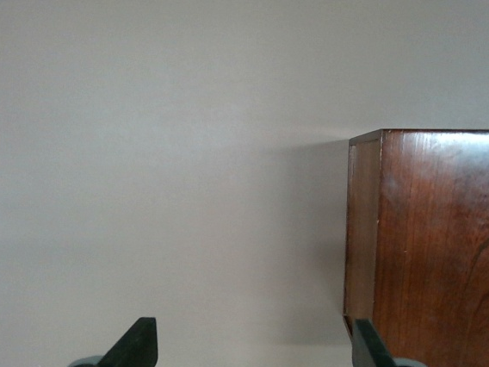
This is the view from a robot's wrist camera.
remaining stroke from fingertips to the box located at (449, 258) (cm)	25
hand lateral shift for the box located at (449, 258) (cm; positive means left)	-23
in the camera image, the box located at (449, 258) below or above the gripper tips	above
